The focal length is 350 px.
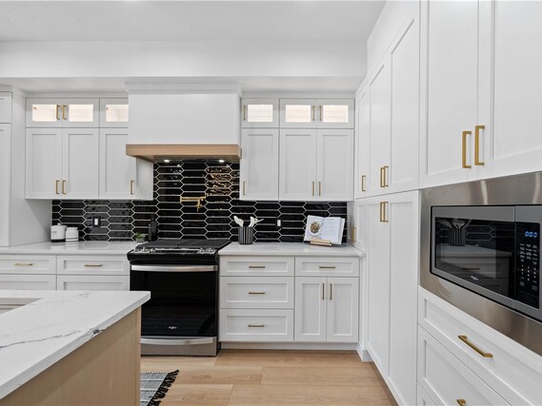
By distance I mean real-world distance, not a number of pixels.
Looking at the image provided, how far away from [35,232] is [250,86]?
2.53 meters

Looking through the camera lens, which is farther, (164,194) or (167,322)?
(164,194)

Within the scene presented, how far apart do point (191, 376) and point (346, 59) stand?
2.76m

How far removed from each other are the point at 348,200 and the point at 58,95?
2.92 meters

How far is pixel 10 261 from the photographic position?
310 cm

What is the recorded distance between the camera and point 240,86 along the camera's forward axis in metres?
3.17

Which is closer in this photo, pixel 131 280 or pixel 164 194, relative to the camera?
pixel 131 280

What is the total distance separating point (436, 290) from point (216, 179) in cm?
259

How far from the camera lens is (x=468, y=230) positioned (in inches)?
48.1

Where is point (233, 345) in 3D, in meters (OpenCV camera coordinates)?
(-0.31, 1.22, 3.04)

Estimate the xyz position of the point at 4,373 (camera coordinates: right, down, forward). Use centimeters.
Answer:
(-48, 30, 65)

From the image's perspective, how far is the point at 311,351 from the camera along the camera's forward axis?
300 centimetres

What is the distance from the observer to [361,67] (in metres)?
2.90

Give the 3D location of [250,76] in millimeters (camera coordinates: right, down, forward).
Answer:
(-164, -1056, 2956)

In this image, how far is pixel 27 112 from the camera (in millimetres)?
3417

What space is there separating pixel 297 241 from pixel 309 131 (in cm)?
112

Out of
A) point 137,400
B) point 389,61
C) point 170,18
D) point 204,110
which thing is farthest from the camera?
point 204,110

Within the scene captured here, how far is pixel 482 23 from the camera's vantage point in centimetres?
112

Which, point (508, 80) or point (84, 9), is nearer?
point (508, 80)

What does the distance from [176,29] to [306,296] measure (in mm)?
2390

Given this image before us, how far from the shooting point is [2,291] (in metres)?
1.28

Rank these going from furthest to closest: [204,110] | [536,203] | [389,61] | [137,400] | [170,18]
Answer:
[204,110] → [170,18] → [389,61] → [137,400] → [536,203]

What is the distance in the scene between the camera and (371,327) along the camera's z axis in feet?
8.70
